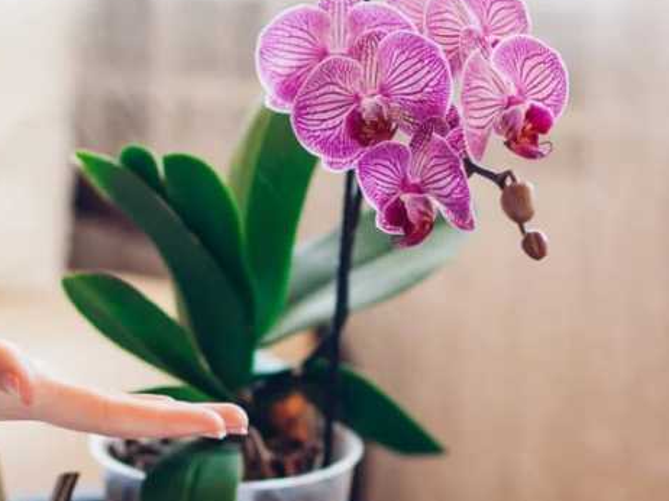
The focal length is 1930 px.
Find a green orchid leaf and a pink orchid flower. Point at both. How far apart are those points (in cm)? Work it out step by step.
Green orchid leaf: at (186, 271), depth ≈ 99.8 cm
Pink orchid flower: at (371, 96), depth ≈ 81.4 cm
Gap in the image plane ≈ 11.2 cm
Depth gap = 99.8 − 81.4 = 18.4 cm
Total distance = √(gap in the image plane² + depth gap²) = √(11.2² + 18.4²) = 21.5 cm
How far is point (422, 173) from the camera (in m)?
0.805
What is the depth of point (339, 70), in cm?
81.5
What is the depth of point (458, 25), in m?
0.834
